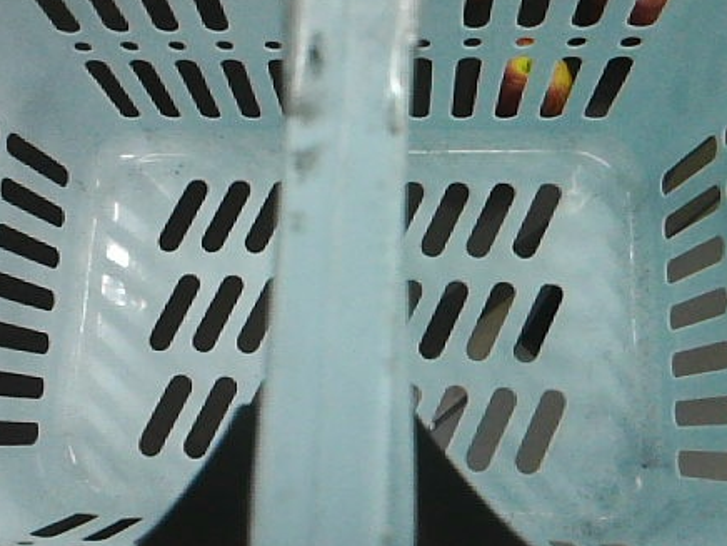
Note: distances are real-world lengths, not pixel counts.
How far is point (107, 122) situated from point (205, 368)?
10.6cm

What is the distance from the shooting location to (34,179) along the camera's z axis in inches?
12.00

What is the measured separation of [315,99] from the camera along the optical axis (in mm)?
89

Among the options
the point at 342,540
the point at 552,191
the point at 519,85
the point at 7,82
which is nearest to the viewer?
the point at 342,540

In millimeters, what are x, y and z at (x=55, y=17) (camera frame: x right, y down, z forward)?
(-99, -83, 260)

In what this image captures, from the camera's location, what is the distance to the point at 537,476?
0.30 metres

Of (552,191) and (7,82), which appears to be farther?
(552,191)

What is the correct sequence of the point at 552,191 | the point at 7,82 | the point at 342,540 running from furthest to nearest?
1. the point at 552,191
2. the point at 7,82
3. the point at 342,540

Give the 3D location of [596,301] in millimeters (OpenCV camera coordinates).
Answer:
(88, 11, 318)

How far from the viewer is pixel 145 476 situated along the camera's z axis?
1.019 ft

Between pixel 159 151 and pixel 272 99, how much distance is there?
0.06 meters

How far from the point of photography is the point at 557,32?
0.26 m

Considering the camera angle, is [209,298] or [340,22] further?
[209,298]

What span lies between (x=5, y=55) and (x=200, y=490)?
0.22m

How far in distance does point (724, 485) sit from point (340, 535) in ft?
0.71

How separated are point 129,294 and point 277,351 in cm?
26.3

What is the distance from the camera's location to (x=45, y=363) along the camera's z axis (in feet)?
1.03

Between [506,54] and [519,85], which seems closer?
[506,54]

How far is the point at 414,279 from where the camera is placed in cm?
32.9

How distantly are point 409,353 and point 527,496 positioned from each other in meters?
0.07

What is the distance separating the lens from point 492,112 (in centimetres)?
31.2

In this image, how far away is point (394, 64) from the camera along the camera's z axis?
0.09 metres

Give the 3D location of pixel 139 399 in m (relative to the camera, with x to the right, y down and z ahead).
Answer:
(-0.088, 0.050, 0.319)
